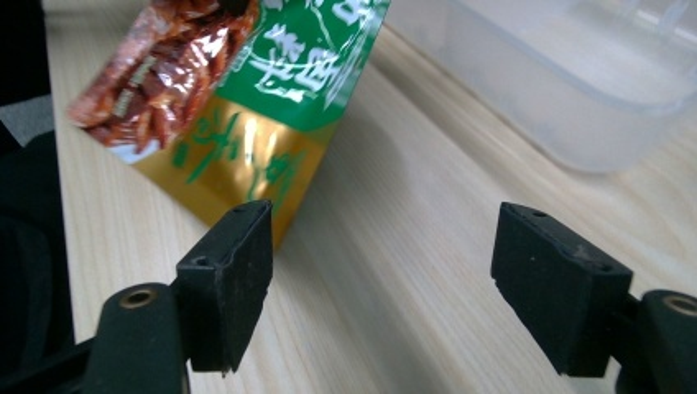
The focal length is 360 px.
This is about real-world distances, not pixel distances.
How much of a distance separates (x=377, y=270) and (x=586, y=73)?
0.560 ft

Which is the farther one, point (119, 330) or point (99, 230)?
point (99, 230)

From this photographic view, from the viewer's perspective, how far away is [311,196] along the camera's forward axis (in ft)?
0.605

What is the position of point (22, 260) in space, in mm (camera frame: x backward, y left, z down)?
(-244, 224, 43)

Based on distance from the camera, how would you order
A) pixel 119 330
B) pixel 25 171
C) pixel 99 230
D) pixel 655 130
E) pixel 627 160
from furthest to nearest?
pixel 25 171 → pixel 99 230 → pixel 627 160 → pixel 655 130 → pixel 119 330

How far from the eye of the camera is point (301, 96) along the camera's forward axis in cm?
16.1

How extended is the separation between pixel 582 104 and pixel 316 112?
4.23 inches

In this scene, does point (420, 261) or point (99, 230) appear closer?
point (420, 261)

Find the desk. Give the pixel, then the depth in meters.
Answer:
(395, 247), 0.164 meters

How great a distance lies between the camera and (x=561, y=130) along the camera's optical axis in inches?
6.19

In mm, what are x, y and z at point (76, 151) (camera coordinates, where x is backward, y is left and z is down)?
(-224, 171, -30)

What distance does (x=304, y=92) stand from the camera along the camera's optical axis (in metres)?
0.161

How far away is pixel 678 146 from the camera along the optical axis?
173 mm

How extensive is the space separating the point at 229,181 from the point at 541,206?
0.479 feet

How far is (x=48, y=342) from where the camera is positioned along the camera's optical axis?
8.57 inches

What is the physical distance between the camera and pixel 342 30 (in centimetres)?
16.0

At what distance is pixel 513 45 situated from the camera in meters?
0.153
